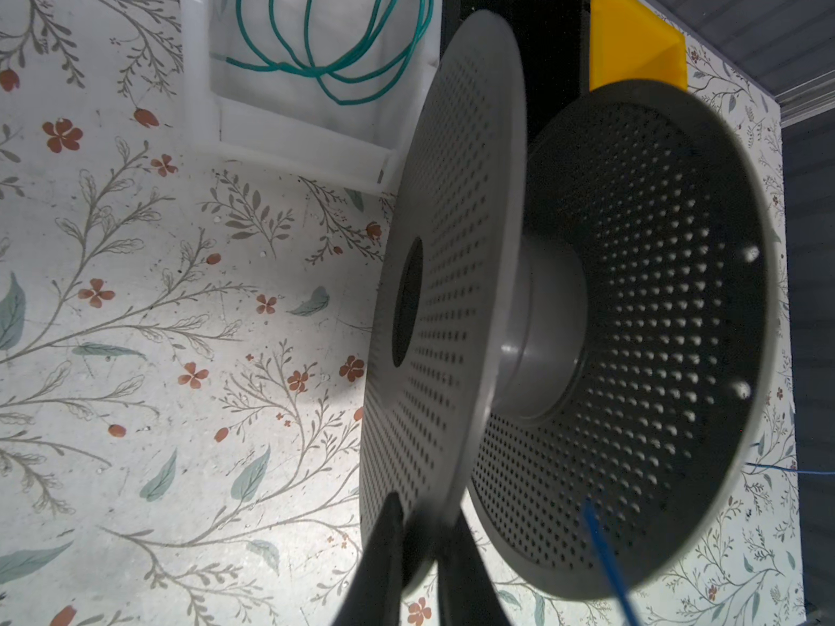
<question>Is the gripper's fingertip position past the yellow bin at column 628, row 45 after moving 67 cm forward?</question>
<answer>yes</answer>
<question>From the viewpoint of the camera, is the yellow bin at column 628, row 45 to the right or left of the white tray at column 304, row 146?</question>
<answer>right</answer>
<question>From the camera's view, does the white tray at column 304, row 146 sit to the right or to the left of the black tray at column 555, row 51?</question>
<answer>left</answer>
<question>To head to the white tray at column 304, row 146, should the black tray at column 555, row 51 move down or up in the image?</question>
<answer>down</answer>
